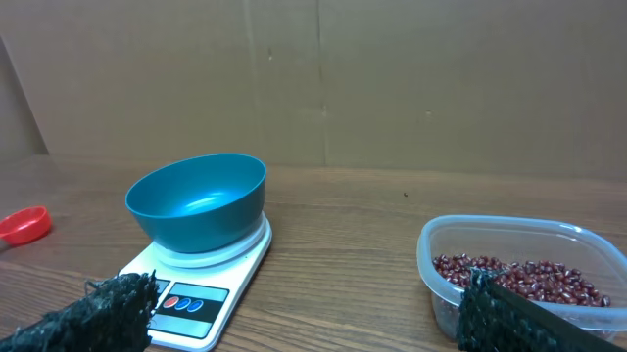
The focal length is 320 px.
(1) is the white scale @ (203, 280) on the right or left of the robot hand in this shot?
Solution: Left
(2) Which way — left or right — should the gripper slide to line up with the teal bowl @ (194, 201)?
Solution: Left
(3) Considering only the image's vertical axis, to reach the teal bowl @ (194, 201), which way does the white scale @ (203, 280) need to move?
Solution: Up
